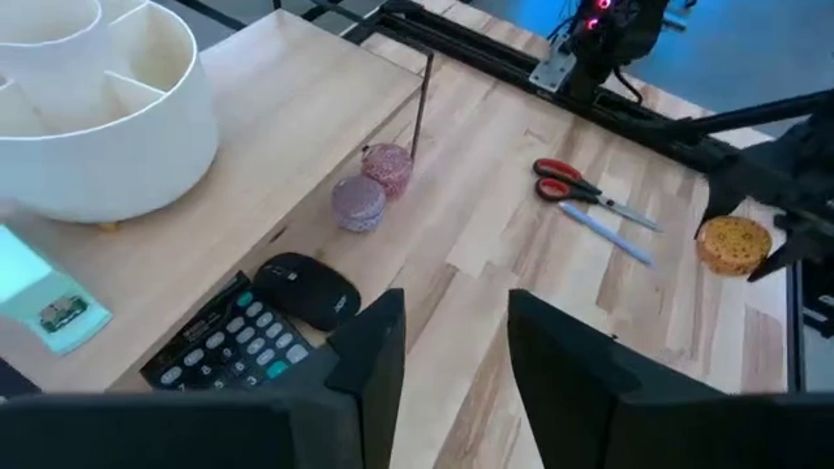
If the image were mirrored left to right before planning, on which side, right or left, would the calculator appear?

right

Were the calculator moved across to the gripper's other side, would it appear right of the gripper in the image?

yes

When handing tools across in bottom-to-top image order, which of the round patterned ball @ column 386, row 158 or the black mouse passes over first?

the black mouse

